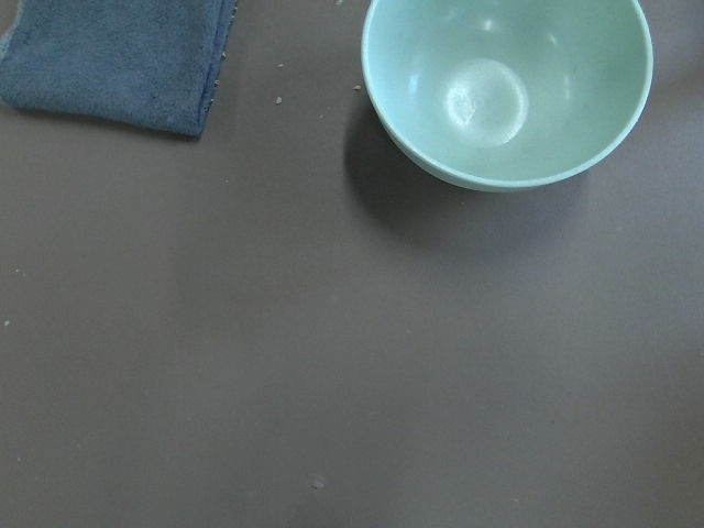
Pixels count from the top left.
**At which pixel can you see the grey cloth, and how far away, in meters?**
<117, 54>, 0.291 metres

**How far off is the surface at <99, 45> from the surface at <405, 75> in meters?**
0.176 metres.

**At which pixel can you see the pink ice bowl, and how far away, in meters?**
No pink ice bowl in view.

